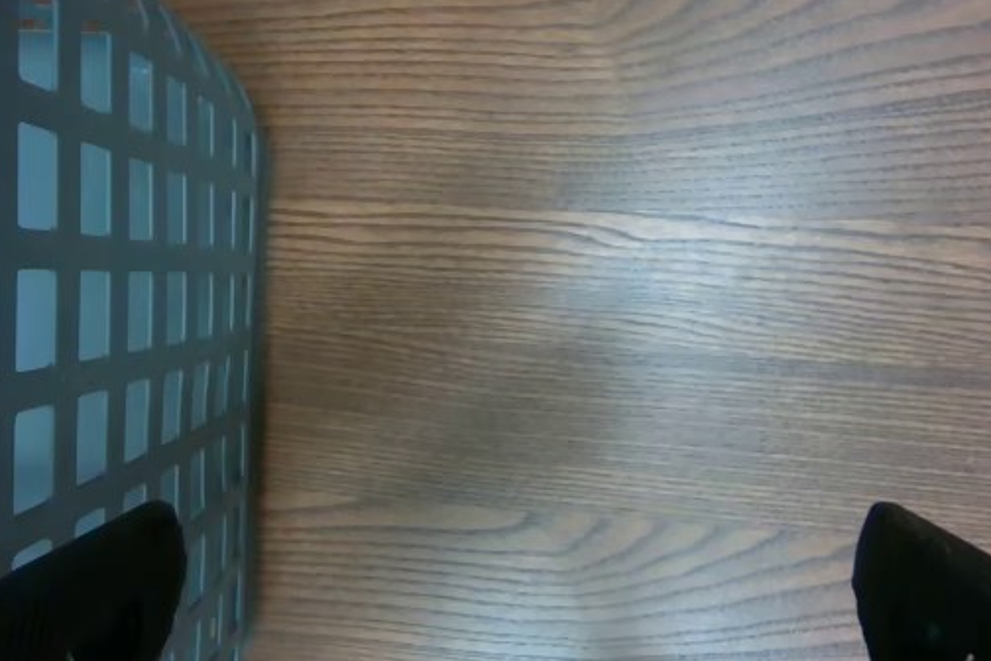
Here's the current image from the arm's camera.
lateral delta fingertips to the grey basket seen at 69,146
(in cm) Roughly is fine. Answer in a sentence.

The lateral offset of the grey basket seen at 69,146 from the gripper fingertips is 13 centimetres to the left.

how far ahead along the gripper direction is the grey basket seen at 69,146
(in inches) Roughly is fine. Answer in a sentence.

Looking down the gripper's axis, the fingertips are behind the grey basket seen at 69,146 by 5 inches.

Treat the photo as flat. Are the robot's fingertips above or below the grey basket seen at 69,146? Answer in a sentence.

In the photo, the robot's fingertips are below the grey basket seen at 69,146.

